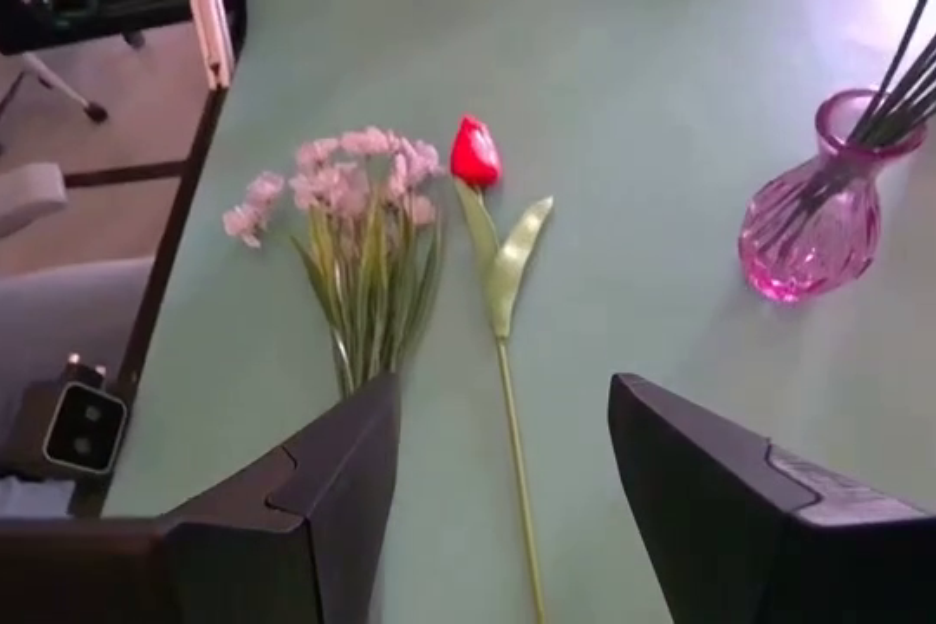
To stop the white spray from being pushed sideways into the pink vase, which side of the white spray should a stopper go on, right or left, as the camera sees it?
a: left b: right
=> b: right
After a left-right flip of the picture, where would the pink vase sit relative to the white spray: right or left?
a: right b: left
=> b: left
